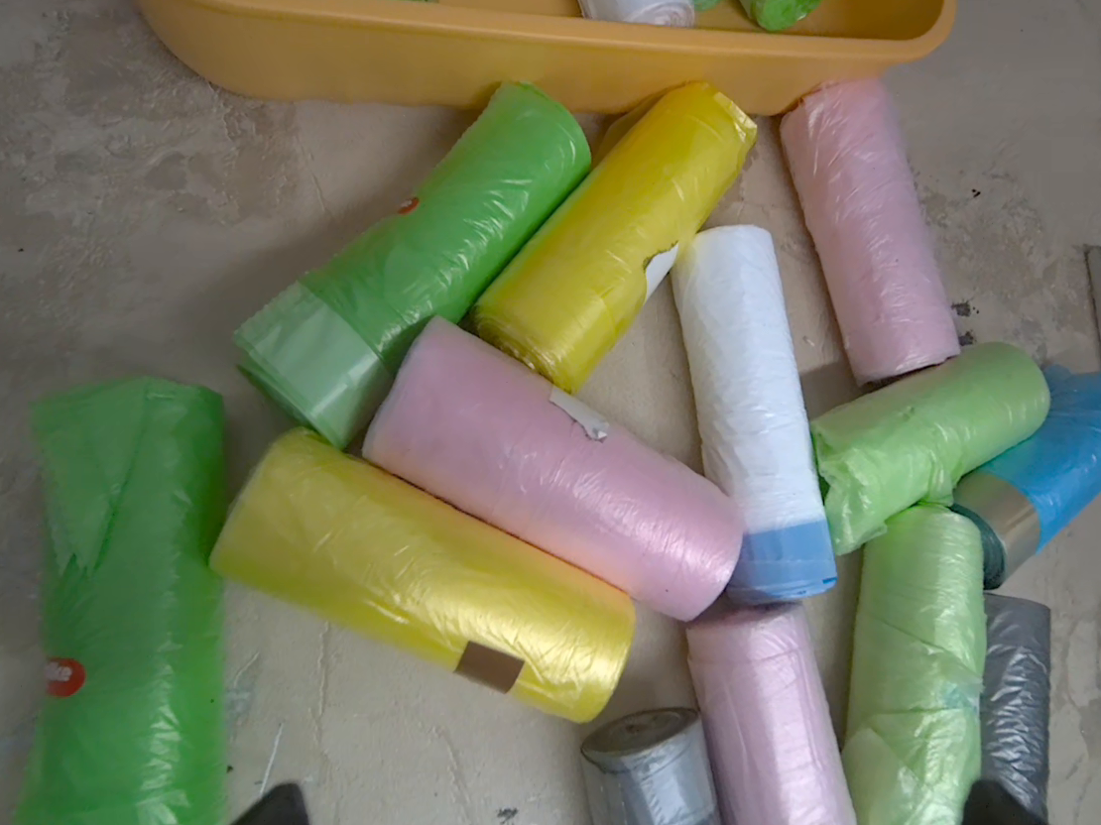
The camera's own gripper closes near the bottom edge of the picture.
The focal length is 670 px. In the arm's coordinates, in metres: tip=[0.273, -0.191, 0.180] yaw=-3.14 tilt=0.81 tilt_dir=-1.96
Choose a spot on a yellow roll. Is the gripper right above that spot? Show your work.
Yellow roll: pixel (336, 537)
Spot straight below the gripper: (472, 696)
Error right in the picture: about -0.048 m
Error up in the picture: about 0.047 m
Picture right, in the arm's axes = (cos(yaw), sin(yaw)) = (cos(-3.14), sin(-3.14)) = (-1.000, -0.002)
Picture up, in the arm's axes = (-sin(yaw), cos(yaw)) = (0.002, -1.000)
Move = error right * picture right + error up * picture up = -0.048 * (-1.000, -0.002) + 0.047 * (0.002, -1.000) = (0.048, -0.047) m
New position = tip + move = (0.273, -0.191) + (0.048, -0.047) = (0.321, -0.238) m
Distance to move = sqrt(0.048^2 + (-0.047)^2) = 0.067 m
Lined up (within 0.02 m)? 0.067 >= 0.02, so no
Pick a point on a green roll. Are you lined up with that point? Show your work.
Green roll: pixel (323, 347)
Spot straight below the gripper: (472, 696)
Error right in the picture: about -0.057 m
Error up in the picture: about 0.102 m
Picture right, in the arm's axes = (cos(yaw), sin(yaw)) = (cos(-3.14), sin(-3.14)) = (-1.000, -0.002)
Picture up, in the arm's axes = (-sin(yaw), cos(yaw)) = (0.002, -1.000)
Move = error right * picture right + error up * picture up = -0.057 * (-1.000, -0.002) + 0.102 * (0.002, -1.000) = (0.057, -0.102) m
New position = tip + move = (0.273, -0.191) + (0.057, -0.102) = (0.330, -0.293) m
Distance to move = sqrt(0.057^2 + (-0.102)^2) = 0.117 m
Lined up (within 0.02 m)? 0.117 >= 0.02, so no
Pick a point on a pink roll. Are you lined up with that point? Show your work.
Pink roll: pixel (482, 434)
Spot straight below the gripper: (472, 696)
Error right in the picture: about -0.009 m
Error up in the picture: about 0.078 m
Picture right, in the arm's axes = (cos(yaw), sin(yaw)) = (cos(-3.14), sin(-3.14)) = (-1.000, -0.002)
Picture up, in the arm's axes = (-sin(yaw), cos(yaw)) = (0.002, -1.000)
Move = error right * picture right + error up * picture up = -0.009 * (-1.000, -0.002) + 0.078 * (0.002, -1.000) = (0.009, -0.078) m
New position = tip + move = (0.273, -0.191) + (0.009, -0.078) = (0.282, -0.269) m
Distance to move = sqrt(0.009^2 + (-0.078)^2) = 0.079 m
Lined up (within 0.02 m)? 0.079 >= 0.02, so no
